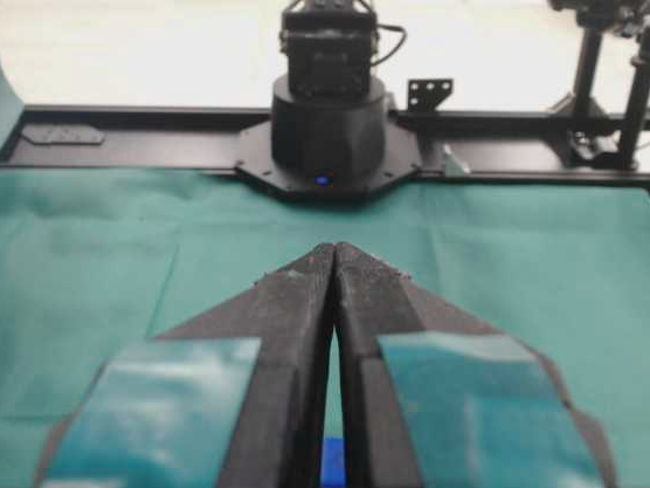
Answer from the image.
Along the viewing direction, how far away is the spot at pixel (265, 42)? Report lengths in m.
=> 3.164m.
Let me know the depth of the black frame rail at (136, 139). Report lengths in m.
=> 0.888m.
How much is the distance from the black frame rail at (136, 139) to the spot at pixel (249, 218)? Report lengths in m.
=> 0.242m.
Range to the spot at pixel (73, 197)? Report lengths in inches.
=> 29.6in.
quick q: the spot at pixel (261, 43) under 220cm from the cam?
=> Nope.
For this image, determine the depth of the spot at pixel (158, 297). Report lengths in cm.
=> 14.8cm.
